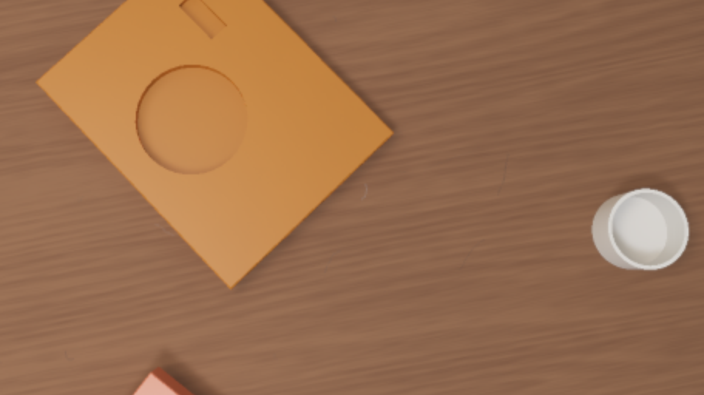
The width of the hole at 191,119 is 4.4cm.
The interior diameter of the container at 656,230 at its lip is 2.7cm.
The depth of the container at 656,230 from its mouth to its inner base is 1.4cm.
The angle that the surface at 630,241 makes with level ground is 0 degrees.
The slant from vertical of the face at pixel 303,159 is 90 degrees.
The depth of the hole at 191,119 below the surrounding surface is 0.5cm.
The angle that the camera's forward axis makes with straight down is 8 degrees.
